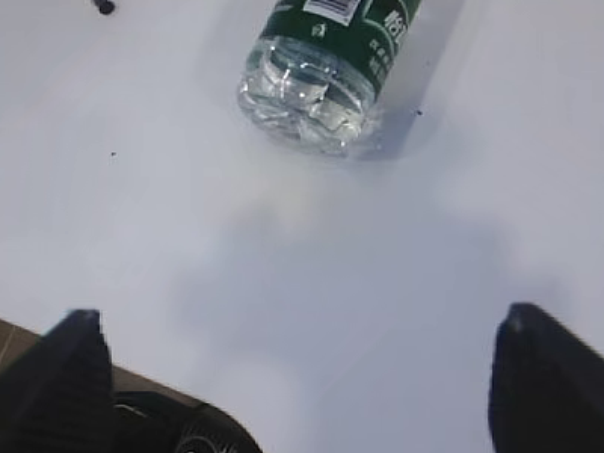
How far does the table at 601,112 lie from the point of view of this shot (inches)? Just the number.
13.3
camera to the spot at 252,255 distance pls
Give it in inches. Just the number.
13.7
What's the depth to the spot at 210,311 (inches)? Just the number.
13.5
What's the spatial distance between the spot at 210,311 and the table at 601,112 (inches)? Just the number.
7.9
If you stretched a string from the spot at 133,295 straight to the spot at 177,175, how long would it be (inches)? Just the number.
2.4
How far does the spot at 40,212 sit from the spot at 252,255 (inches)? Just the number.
4.4
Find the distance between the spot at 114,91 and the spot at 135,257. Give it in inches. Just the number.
3.6
